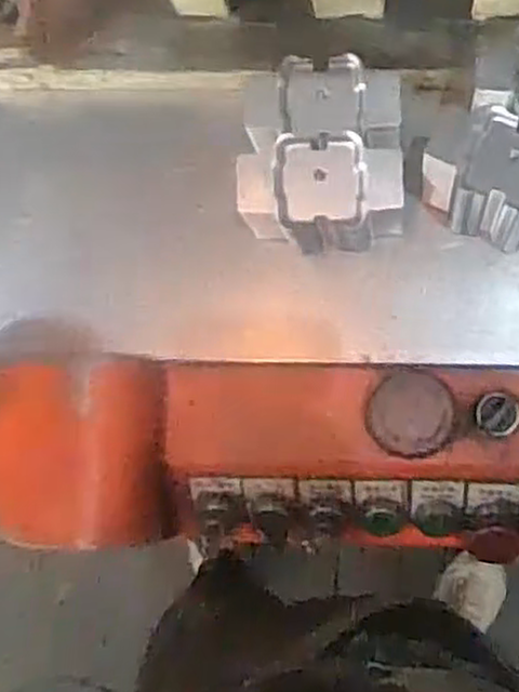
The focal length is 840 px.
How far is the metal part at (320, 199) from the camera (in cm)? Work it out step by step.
Edge pixels: (236, 192), (404, 192)
Actual size ≈ 11.3 cm
Apparent size = 404 − 236 = 168 px
Distance from the camera = focal length × actual size ÷ apparent size = 840 × 11.3 ÷ 168 = 56.5 cm
